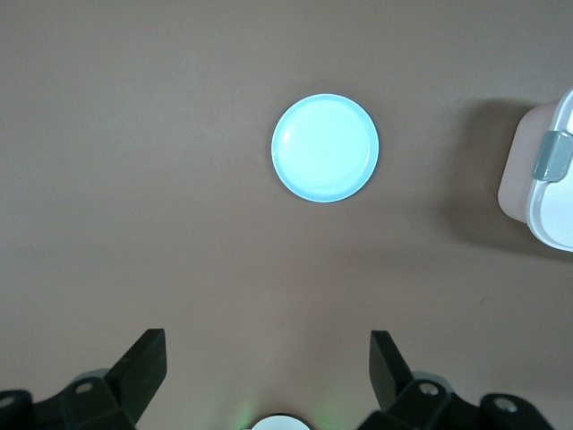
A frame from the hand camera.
spatial distance pixel (470,196) to the box at pixel (546,170):
0.168 m.
more distant of the box at pixel (546,170) / the blue plate at pixel (326,148):
The blue plate.
line length the blue plate at pixel (326,148) to pixel (258,126):
0.128 m.
far object pixel (470,196) vs pixel (207,395):
Pixel (207,395).
depth at pixel (249,391):
0.719 m.
pixel (273,36) distance from viewpoint:
0.593 m.
